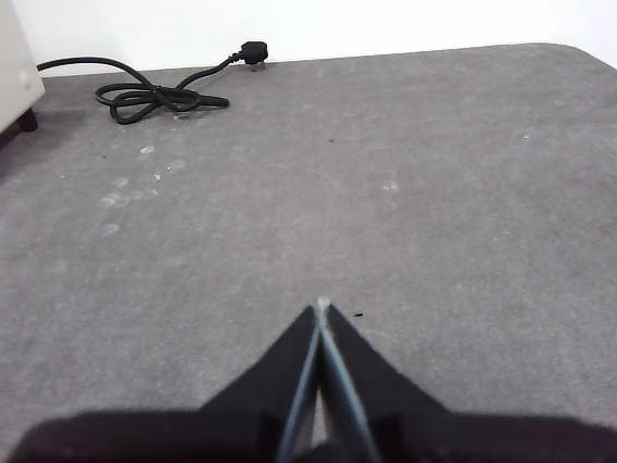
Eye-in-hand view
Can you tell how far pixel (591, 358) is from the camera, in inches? Roughly 10 in from the viewpoint.
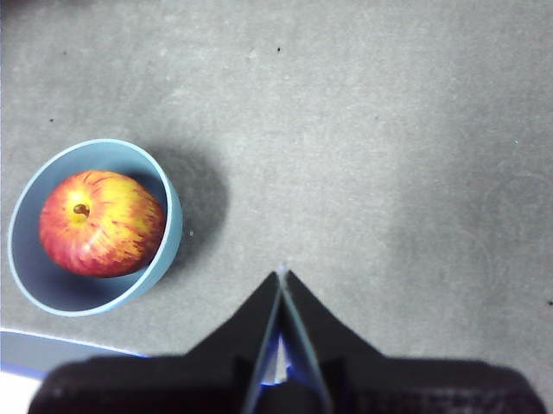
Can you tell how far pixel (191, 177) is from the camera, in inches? Roughly 12 in from the viewpoint.
